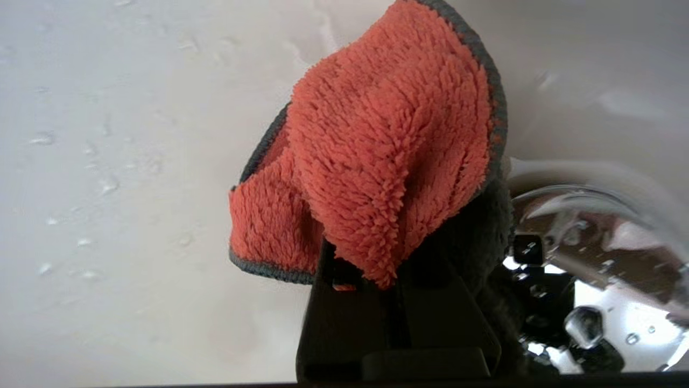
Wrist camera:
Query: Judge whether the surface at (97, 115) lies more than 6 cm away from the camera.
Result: Yes
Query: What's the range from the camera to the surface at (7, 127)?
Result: 15.3 cm
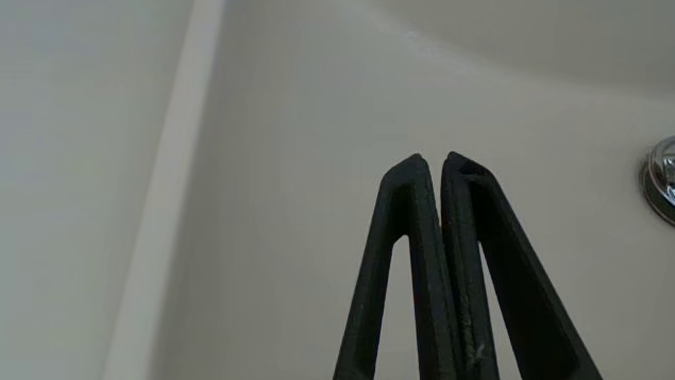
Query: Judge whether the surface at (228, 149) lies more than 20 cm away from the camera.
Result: Yes
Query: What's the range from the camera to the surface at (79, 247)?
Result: 31.7 cm
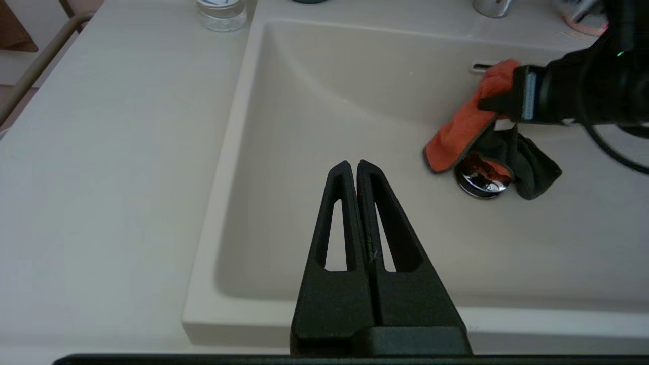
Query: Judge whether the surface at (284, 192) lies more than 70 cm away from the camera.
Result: No
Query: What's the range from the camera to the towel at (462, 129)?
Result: 37.5 cm
